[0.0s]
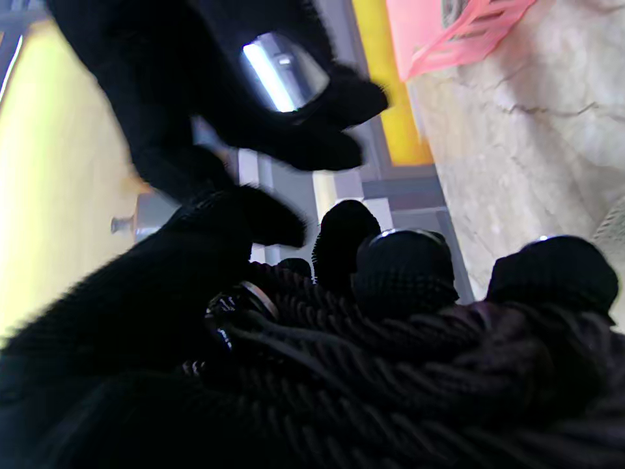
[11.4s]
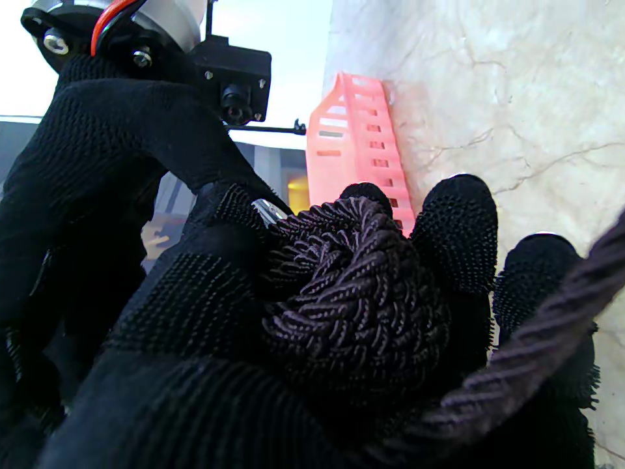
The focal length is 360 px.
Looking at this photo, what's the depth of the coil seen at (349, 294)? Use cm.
Approximately 8 cm
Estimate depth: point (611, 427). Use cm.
Approximately 14 cm
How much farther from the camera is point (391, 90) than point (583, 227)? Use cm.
Approximately 24 cm
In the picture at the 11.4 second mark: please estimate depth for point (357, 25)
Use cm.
Approximately 54 cm
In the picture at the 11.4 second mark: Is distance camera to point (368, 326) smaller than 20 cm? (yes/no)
Yes
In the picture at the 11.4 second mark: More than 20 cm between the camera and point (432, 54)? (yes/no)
Yes
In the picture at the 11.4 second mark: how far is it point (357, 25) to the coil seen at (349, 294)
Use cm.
Approximately 57 cm
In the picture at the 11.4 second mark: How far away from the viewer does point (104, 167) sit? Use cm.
Approximately 13 cm
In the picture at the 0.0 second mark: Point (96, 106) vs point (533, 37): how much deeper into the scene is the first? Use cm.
Approximately 32 cm
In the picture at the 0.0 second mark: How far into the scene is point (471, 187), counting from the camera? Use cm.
Approximately 40 cm
